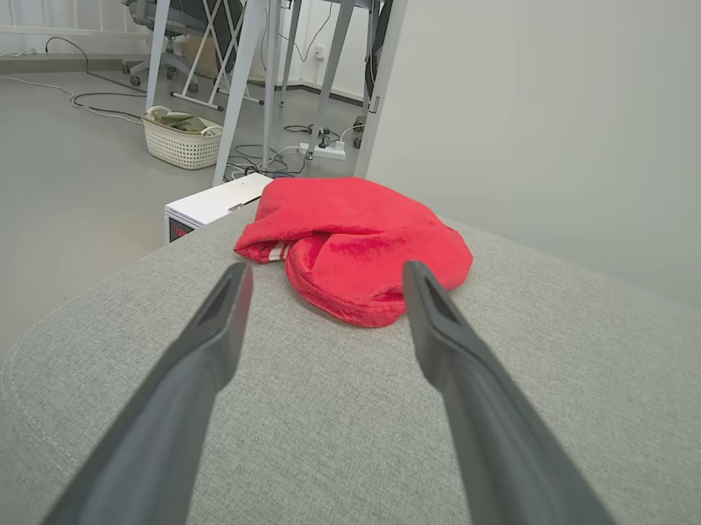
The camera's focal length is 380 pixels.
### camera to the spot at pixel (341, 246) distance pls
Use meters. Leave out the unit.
0.332

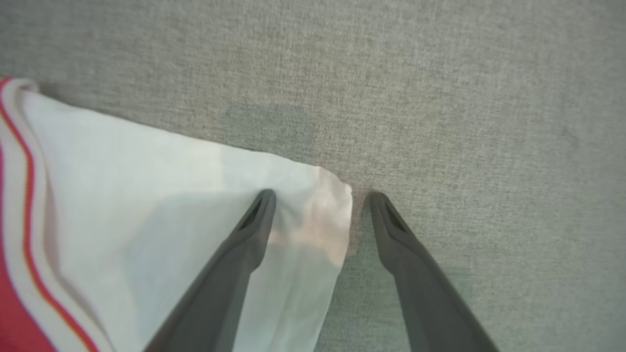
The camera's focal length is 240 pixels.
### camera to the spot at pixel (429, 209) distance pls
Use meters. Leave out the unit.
0.105

